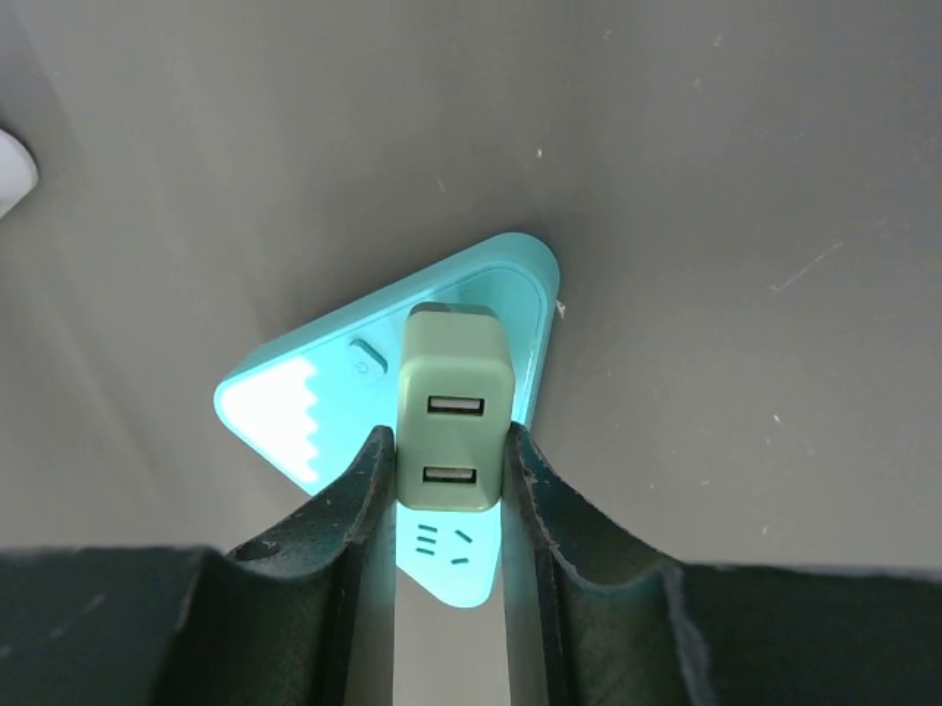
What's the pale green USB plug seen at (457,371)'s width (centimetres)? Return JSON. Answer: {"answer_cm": 2.5}
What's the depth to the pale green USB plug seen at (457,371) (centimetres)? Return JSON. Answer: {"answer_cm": 12.5}
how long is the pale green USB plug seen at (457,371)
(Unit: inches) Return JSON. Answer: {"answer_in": 2.0}
